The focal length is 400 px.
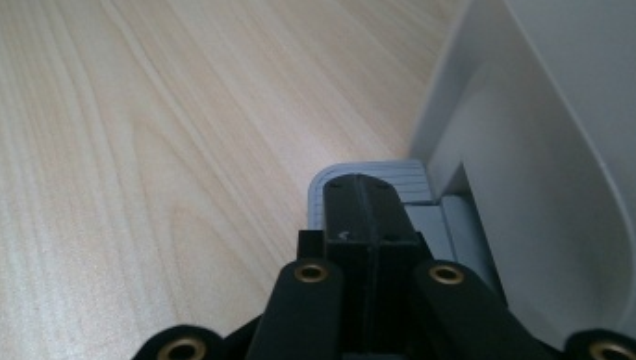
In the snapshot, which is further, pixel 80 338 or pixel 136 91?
pixel 136 91

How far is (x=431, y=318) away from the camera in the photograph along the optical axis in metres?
0.060

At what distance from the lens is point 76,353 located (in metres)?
0.099

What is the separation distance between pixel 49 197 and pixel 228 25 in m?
0.110

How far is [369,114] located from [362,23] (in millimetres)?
66

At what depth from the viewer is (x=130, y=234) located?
4.68 inches

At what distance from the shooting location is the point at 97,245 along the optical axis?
115mm

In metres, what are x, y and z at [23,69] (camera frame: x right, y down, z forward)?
(-0.113, -0.042, 0.152)

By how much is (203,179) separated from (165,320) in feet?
0.153

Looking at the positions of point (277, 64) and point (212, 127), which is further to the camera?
point (277, 64)

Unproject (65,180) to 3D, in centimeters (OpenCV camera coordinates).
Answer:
(-8.0, 0.0, 12.6)

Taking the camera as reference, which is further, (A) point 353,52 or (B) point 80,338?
(A) point 353,52

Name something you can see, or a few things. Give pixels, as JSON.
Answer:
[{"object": "grey pedal", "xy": [390, 179]}]

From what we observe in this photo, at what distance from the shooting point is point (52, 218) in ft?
0.388

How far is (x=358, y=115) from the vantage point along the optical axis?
6.40 inches

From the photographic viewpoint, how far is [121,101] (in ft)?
0.490

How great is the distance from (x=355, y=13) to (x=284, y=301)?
18.3cm

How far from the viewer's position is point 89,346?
3.93 inches
